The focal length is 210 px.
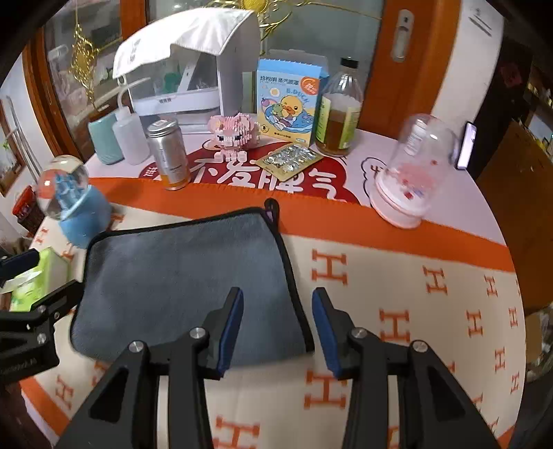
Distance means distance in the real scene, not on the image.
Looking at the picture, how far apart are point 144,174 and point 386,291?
451mm

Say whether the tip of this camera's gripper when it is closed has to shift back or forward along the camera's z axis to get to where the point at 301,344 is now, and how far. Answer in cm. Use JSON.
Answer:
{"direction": "forward", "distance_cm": 4.8}

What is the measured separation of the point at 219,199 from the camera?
0.999 ft

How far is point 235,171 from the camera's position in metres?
0.346

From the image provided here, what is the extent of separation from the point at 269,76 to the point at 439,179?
1.096 ft

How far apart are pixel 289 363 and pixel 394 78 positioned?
61.0 cm

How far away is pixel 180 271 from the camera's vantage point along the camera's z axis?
22.7 cm

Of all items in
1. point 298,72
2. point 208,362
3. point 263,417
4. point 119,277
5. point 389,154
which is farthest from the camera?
point 389,154

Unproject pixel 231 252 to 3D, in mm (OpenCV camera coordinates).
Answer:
(-53, 17, 242)

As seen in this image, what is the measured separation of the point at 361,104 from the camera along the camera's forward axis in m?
0.290

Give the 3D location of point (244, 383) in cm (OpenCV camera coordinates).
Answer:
(-3.3, 14.8, 17.4)

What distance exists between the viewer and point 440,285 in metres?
0.240

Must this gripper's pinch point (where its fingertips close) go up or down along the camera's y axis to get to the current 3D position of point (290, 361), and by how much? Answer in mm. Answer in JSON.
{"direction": "down", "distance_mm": 91}

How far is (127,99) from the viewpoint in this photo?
1.028ft

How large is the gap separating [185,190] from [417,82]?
585 millimetres

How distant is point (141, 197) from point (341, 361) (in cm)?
36.7

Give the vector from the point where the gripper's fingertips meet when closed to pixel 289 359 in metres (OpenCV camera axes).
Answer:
(0.012, 0.089, 0.062)

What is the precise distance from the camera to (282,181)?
0.334 metres

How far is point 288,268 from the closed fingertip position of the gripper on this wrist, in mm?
97

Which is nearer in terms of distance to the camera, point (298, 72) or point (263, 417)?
point (263, 417)

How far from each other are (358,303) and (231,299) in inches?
7.08

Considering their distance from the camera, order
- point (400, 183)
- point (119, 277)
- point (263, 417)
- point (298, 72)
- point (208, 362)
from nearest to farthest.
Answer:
1. point (208, 362)
2. point (263, 417)
3. point (119, 277)
4. point (400, 183)
5. point (298, 72)

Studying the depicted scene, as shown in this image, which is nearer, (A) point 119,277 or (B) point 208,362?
(B) point 208,362

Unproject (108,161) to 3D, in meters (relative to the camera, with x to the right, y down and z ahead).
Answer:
(-0.397, -0.179, 0.353)

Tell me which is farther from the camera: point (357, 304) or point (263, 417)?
point (357, 304)

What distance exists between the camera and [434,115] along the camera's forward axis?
0.378 m

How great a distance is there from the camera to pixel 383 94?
1.293ft
